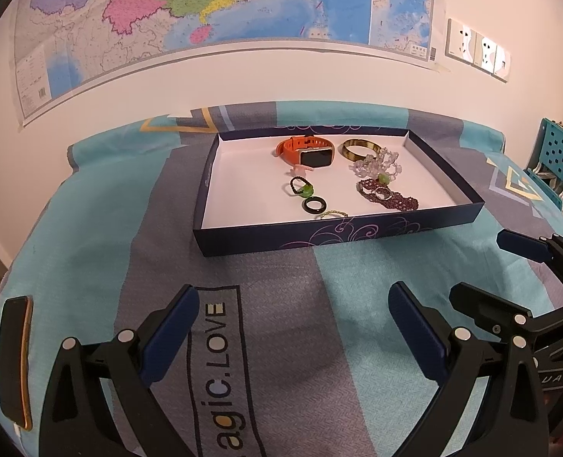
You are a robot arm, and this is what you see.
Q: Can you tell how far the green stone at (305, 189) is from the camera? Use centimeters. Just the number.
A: 23.6
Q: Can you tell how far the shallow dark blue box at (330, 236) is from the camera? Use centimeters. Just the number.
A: 18.9
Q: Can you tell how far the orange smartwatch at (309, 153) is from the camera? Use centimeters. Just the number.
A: 26.3
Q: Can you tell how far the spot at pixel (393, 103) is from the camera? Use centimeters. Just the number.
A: 36.8
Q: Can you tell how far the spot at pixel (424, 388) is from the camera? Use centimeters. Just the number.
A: 10.7
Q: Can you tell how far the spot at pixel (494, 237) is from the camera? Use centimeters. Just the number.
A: 19.3
